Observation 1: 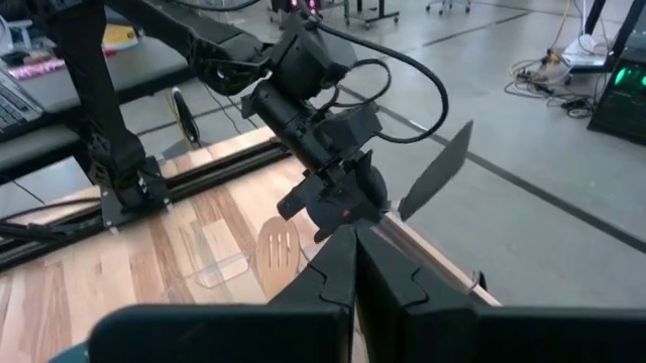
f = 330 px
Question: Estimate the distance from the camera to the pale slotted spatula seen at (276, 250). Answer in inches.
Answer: 16.4

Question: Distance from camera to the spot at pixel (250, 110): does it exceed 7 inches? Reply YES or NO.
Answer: YES

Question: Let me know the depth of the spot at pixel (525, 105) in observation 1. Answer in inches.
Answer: 103.6

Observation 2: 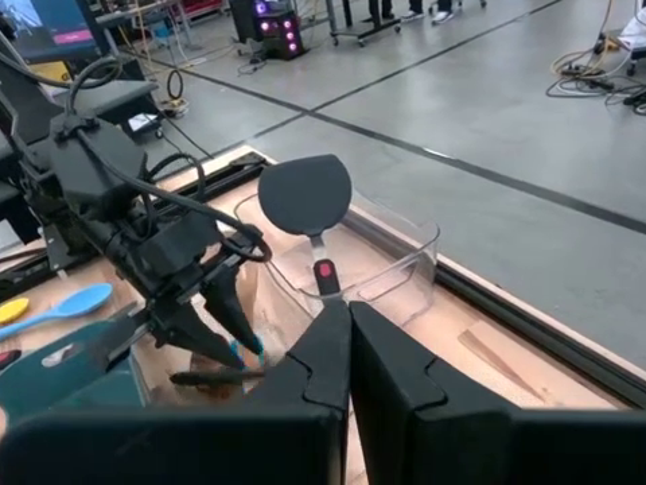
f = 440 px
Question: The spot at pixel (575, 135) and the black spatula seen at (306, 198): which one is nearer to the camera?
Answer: black spatula seen at (306, 198)

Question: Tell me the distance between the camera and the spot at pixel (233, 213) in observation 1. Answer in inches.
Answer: 25.2

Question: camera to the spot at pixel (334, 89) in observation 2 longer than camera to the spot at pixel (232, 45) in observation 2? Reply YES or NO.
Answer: NO

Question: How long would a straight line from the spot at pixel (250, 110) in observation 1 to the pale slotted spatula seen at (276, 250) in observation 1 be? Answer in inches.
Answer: 7.0

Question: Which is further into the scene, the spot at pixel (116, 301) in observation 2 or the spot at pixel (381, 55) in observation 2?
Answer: spot at pixel (381, 55) in observation 2

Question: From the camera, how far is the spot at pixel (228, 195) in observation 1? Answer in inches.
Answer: 27.0

